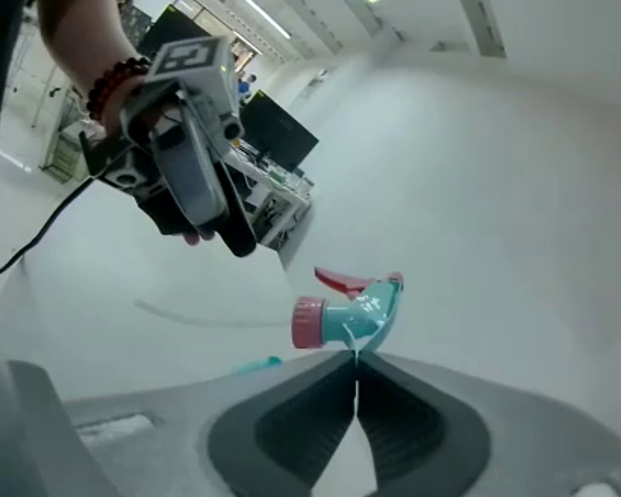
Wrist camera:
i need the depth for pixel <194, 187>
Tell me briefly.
I'd estimate 154 millimetres.

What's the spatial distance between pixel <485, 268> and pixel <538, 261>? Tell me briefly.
Close to 246 millimetres.

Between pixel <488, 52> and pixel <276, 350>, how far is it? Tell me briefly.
I get 2425 millimetres.

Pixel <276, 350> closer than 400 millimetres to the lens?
no

